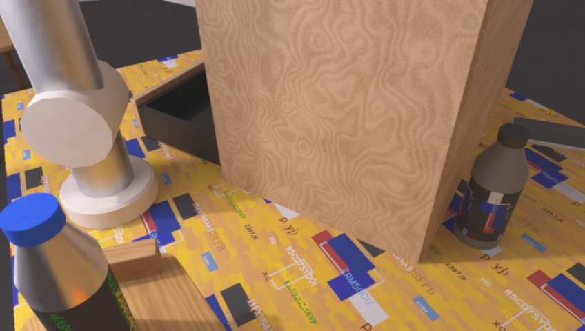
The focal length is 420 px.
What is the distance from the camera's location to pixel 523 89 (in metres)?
2.263

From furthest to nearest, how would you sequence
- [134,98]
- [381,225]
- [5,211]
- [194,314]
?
1. [134,98]
2. [381,225]
3. [194,314]
4. [5,211]

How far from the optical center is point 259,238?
1.789 feet

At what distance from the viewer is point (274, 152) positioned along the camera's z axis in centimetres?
53.8

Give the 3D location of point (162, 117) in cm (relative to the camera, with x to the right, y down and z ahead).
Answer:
(-20.6, -7.6, 66.3)

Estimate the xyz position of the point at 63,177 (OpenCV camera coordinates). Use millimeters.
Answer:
(-356, 19, 650)

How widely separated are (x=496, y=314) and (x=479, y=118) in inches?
9.82

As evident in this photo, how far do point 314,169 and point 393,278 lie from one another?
6.26 inches

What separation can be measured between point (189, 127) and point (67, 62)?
21.4cm

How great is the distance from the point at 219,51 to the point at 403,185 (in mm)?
261

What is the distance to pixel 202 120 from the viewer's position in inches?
29.47

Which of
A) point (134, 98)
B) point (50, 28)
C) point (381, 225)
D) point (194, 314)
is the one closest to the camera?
point (194, 314)

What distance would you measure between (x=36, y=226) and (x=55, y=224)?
1.0cm

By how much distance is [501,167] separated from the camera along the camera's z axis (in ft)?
1.491

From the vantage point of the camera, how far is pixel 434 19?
342 mm

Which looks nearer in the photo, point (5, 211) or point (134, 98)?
point (5, 211)

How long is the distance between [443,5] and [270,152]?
0.920 feet

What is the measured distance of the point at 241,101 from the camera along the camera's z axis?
0.519 metres

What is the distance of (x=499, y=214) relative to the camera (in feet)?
1.591

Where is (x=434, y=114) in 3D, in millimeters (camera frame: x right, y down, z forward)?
(131, -48, 387)

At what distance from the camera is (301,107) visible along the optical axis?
47.1cm

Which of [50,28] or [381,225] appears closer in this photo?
[50,28]
